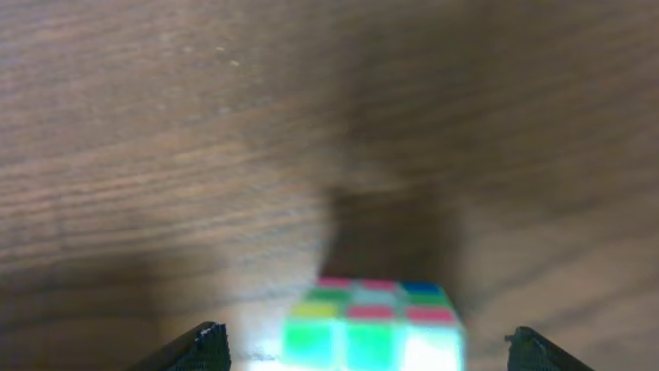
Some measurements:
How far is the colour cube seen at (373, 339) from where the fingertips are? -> about 2.5 cm
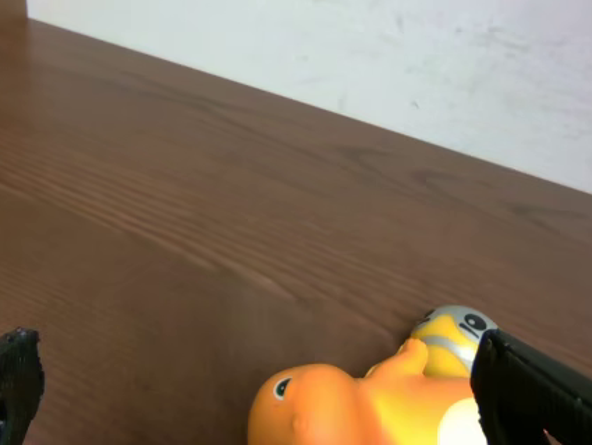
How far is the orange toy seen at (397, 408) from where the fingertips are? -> about 14.8 cm
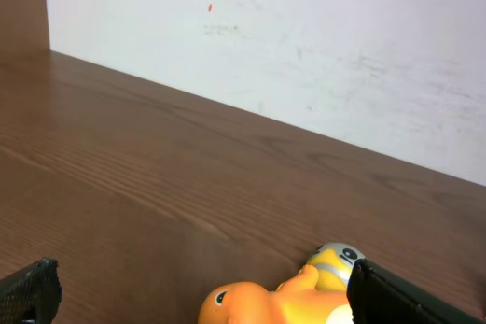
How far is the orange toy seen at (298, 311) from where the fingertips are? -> about 14.8 cm
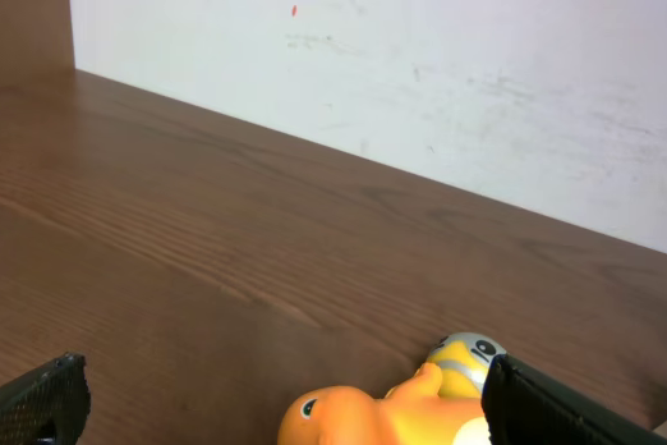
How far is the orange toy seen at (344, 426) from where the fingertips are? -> about 12.1 cm
